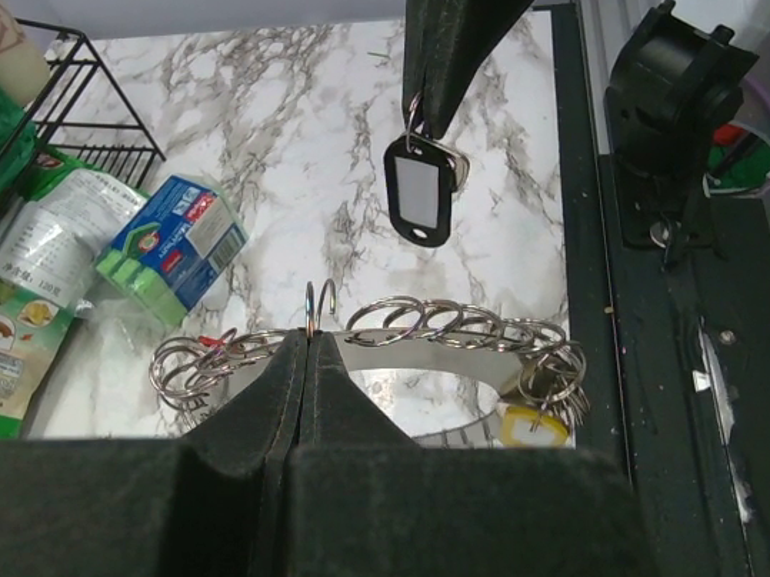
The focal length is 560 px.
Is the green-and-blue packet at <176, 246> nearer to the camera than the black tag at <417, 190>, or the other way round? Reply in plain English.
The black tag.
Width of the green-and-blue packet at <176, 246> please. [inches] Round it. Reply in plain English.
The green-and-blue packet at <176, 246>: about 5 inches.
